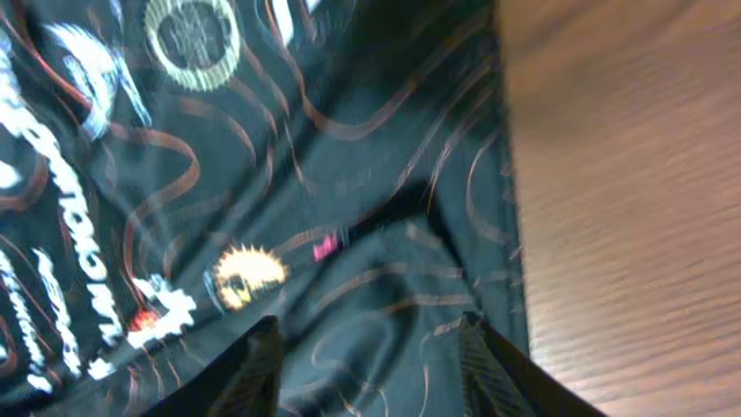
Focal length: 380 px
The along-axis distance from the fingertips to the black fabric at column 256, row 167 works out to nine centimetres.
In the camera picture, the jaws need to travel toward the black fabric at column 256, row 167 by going up.
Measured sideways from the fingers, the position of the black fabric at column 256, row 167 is five centimetres left.
